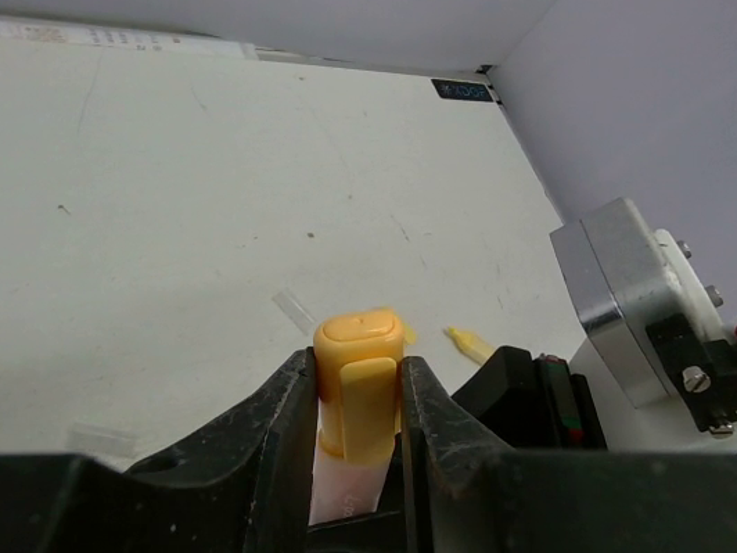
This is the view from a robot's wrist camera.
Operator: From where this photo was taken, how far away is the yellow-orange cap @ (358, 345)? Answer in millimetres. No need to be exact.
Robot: 136 millimeters
